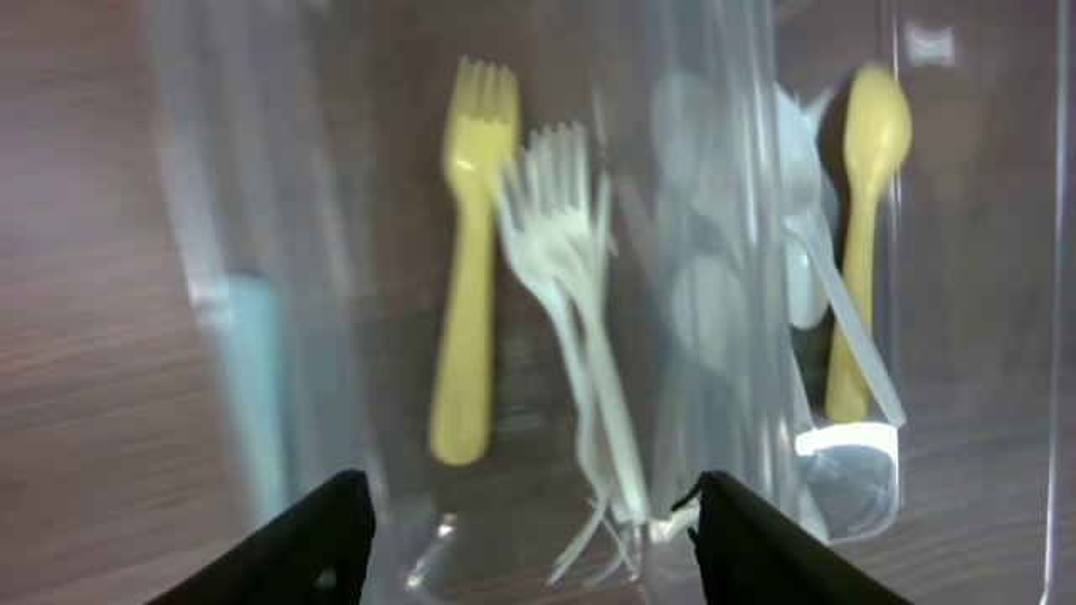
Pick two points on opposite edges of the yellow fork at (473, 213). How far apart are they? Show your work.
Physical span ≈ 16.1 cm
Edge pixels: (450, 462), (488, 66)
Apparent span = √((488 − 450)² + (462 − 66)²) = 398 px
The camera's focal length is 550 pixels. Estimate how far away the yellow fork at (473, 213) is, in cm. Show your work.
Depth = focal length × physical span / apparent span = 550 × 16.1 / 398 = 22.2 cm
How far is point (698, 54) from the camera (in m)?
0.22
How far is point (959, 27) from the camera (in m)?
0.23
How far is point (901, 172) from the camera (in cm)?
24.0
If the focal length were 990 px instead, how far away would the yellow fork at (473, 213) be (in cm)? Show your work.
Depth = focal length × physical span / apparent span = 990 × 16.1 / 398 = 40.0 cm
